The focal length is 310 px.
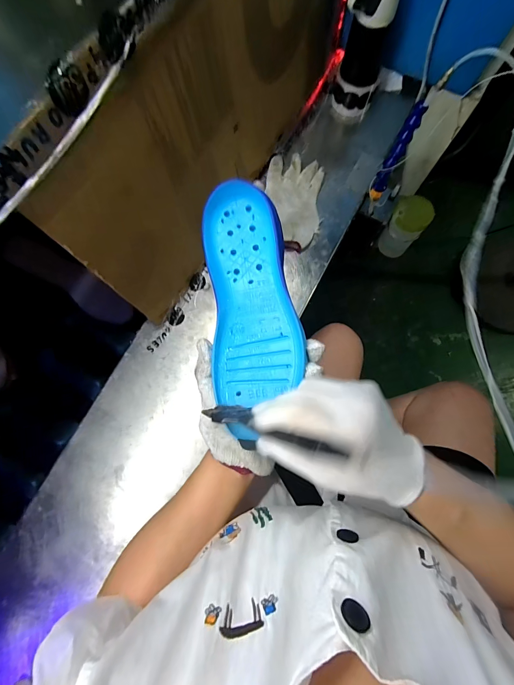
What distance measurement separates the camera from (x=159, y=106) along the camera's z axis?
12.62 inches

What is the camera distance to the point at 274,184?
59.1 centimetres

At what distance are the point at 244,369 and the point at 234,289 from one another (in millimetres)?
83

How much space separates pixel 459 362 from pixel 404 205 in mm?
912

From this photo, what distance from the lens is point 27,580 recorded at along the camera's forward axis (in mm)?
487

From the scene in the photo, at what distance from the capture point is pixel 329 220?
594 mm

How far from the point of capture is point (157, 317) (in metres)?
0.538

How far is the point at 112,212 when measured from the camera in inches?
13.59

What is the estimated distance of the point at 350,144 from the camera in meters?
0.685

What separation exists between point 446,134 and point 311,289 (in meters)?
0.517

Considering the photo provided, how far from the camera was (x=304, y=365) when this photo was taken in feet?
0.988

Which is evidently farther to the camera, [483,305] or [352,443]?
[483,305]

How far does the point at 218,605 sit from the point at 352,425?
148 millimetres

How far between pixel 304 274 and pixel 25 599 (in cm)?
70.4

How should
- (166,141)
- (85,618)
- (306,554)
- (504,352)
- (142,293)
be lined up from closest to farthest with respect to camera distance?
(85,618) < (306,554) < (166,141) < (142,293) < (504,352)

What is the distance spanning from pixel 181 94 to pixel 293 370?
328 millimetres

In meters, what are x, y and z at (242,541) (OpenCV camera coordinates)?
(-0.012, 0.167, 0.257)

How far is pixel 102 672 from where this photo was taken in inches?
6.42

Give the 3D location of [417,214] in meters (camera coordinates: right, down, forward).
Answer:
(0.335, -0.266, 0.641)

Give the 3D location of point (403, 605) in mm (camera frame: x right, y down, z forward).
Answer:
(101, 182, 213)

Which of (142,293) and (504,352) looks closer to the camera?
(142,293)

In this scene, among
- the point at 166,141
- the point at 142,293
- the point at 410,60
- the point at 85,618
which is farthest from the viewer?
the point at 410,60
